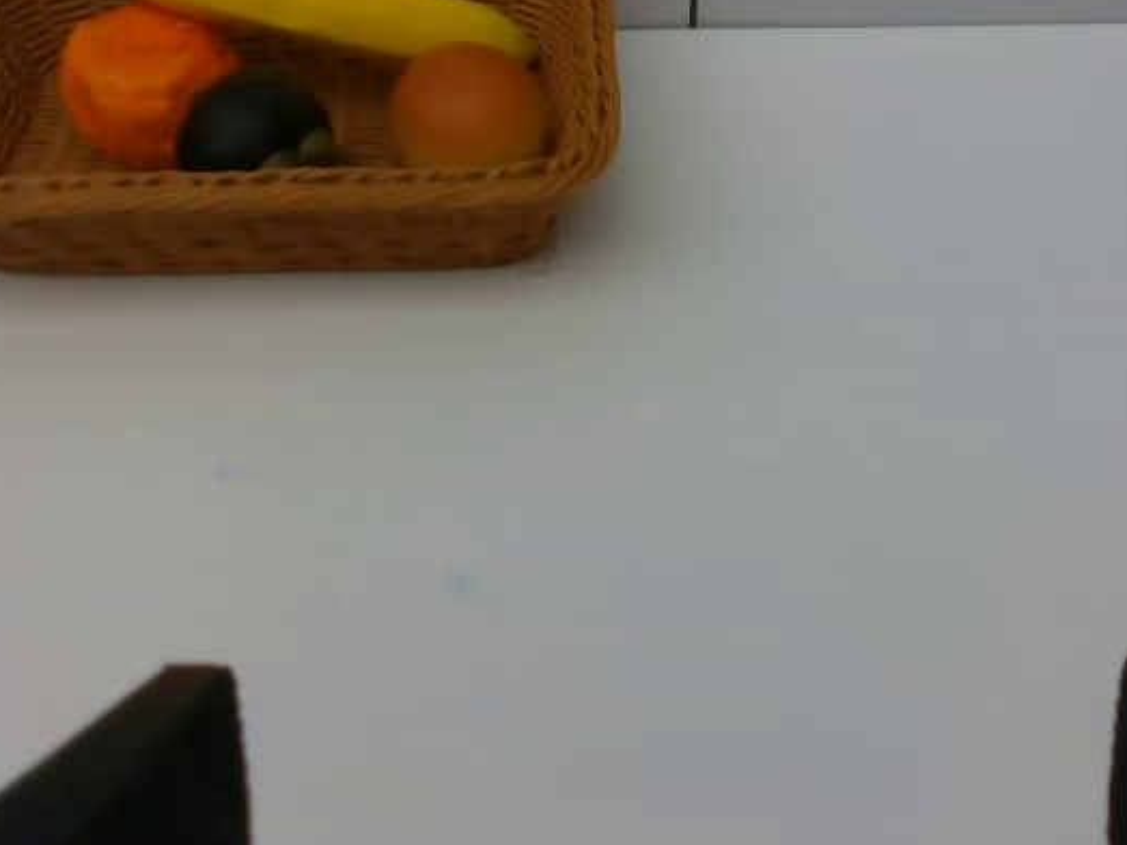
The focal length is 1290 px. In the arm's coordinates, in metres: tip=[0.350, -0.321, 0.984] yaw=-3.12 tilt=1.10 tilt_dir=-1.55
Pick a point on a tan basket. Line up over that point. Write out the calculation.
Tan basket: pixel (279, 225)
Where the gripper would land: below the image
Offset right in the image ~ -0.143 m
Offset up in the image ~ 0.319 m
Image right, in the arm's axes = (cos(yaw), sin(yaw)) = (cos(-3.12), sin(-3.12)) = (-1.000, -0.022)
Image up, in the arm's axes = (-sin(yaw), cos(yaw)) = (0.022, -1.000)
Move = offset right * image right + offset up * image up = -0.143 * (-1.000, -0.022) + 0.319 * (0.022, -1.000) = (0.150, -0.316) m
Target = tip + move = (0.350, -0.321) + (0.150, -0.316) = (0.500, -0.637) m
Distance to move = sqrt(0.150**2 + (-0.316)**2) = 0.350 m
Lined up before moving (within 0.02 m)? 0.350 >= 0.02, so no
